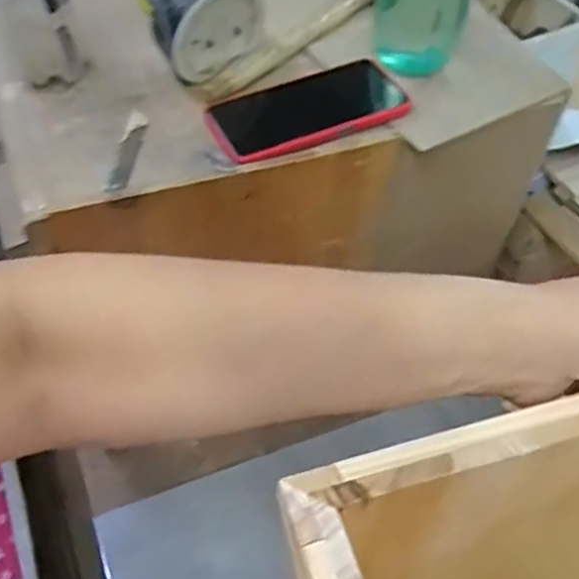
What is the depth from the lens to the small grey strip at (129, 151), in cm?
54.8
